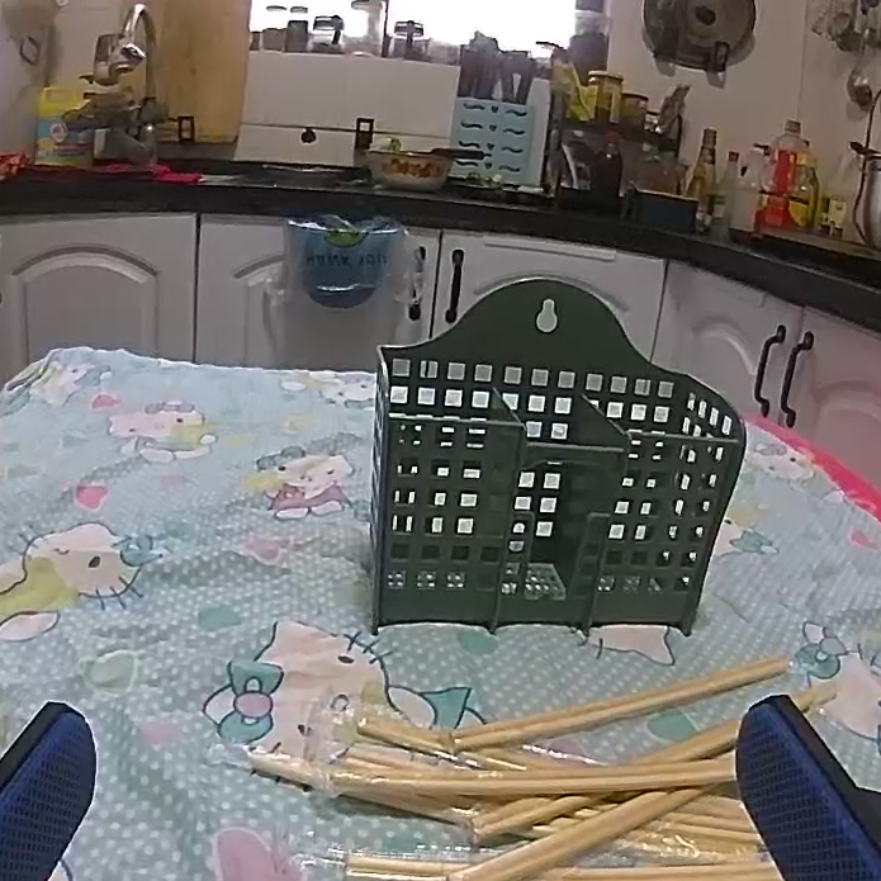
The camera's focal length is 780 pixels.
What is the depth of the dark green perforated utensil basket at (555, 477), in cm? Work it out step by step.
Actual span ~ 17.6 cm
Opposite edges: (555, 624), (562, 283)
Apparent span = sqrt((562 - 555)**2 + (624 - 283)**2) = 341 px
Distance = focal length * actual span / apparent span = 780 * 17.6 / 341 = 40.3 cm
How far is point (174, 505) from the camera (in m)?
0.469
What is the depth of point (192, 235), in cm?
122.7
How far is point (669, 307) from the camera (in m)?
1.307
